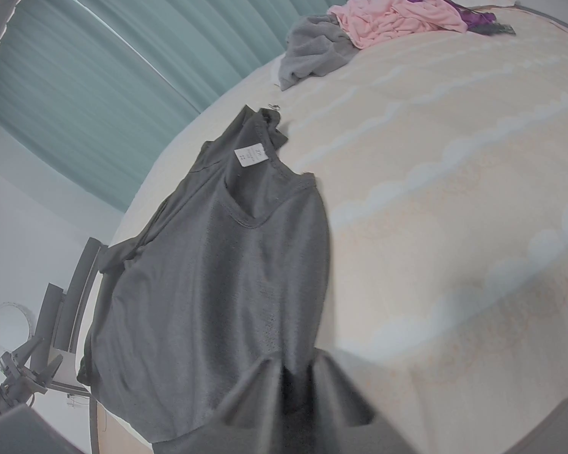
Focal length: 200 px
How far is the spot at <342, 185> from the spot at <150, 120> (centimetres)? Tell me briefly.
My estimate is 188.5 centimeters.
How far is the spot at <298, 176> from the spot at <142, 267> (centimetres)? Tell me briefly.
My estimate is 31.7 centimeters.
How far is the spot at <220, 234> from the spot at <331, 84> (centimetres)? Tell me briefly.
My estimate is 25.1 centimeters.
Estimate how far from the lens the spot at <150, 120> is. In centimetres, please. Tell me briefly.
I'd estimate 135.7 centimeters.
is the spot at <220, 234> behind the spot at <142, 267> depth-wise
no
